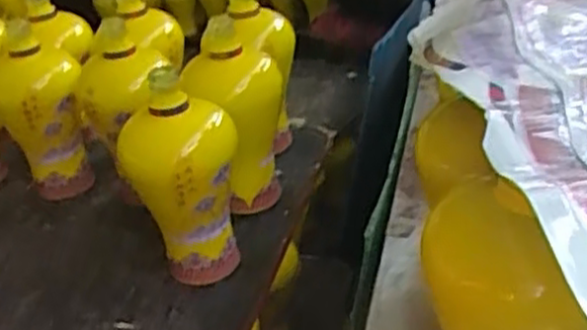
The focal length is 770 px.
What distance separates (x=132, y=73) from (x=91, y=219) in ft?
0.626

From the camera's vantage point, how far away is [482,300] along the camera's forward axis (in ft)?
1.286

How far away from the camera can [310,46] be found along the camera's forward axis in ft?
4.718

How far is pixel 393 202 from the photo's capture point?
0.684 meters

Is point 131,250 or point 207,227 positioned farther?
point 131,250

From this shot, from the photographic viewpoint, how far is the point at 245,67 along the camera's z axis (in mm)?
717

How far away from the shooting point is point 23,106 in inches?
29.85

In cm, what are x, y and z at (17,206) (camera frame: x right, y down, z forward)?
(-31.6, 4.8, 87.9)

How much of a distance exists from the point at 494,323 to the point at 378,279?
0.731 feet

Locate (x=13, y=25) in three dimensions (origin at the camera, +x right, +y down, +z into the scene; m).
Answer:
(-0.292, -0.146, 0.797)

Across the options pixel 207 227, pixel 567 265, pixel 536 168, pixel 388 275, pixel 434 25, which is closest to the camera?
pixel 567 265

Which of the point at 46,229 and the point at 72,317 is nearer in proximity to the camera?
the point at 72,317

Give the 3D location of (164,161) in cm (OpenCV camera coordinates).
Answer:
(-10.7, -0.3, 63.9)

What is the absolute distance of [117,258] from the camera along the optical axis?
0.780 m

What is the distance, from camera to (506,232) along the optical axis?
38.0cm

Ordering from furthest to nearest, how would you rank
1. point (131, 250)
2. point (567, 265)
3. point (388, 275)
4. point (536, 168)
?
point (131, 250) > point (388, 275) > point (536, 168) > point (567, 265)

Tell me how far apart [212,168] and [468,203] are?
0.294 m

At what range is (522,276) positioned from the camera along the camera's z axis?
14.83 inches

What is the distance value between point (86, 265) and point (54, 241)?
2.52 inches

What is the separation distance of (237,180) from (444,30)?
0.321 m

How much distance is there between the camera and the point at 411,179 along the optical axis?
26.81 inches

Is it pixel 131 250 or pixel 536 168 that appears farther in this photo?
pixel 131 250

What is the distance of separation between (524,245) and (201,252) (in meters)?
0.388
